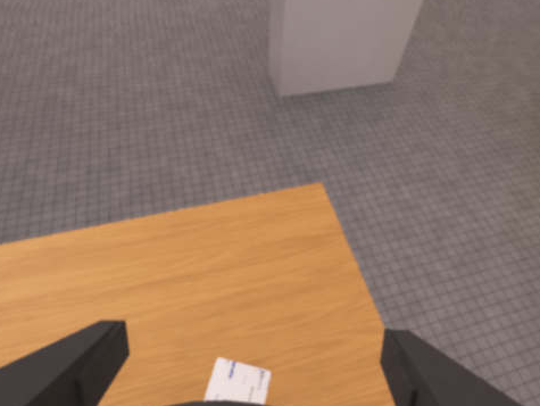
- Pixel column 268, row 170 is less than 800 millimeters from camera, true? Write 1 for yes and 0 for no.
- 0
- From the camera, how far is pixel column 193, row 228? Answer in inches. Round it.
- Depth: 16 inches.
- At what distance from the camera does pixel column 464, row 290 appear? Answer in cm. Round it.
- Its depth is about 100 centimeters.
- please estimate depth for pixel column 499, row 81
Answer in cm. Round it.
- Close to 161 centimeters.
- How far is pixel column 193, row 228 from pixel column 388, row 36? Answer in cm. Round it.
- Roughly 133 centimeters.
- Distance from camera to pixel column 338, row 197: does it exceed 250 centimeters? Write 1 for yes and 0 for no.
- 0
